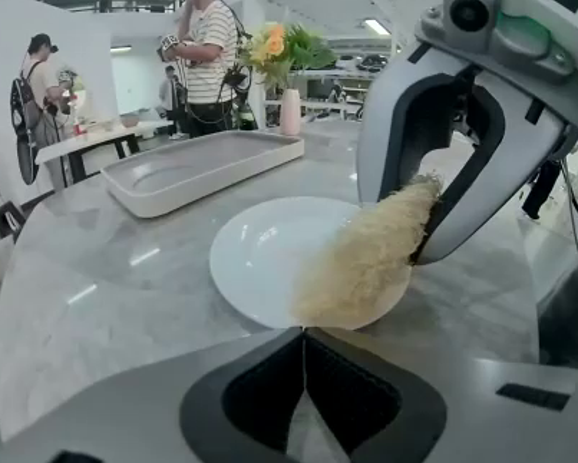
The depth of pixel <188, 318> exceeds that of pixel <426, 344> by 2.0 cm.
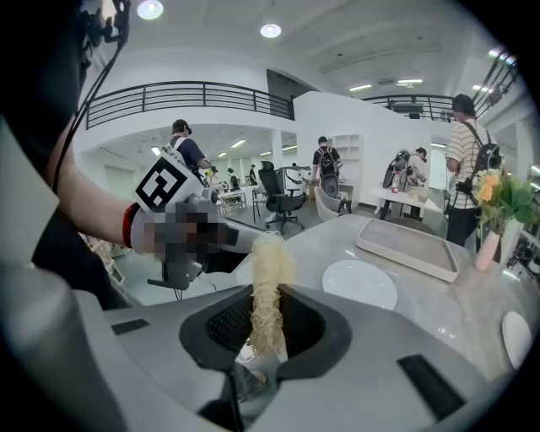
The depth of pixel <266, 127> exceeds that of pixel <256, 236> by 339.8 cm.
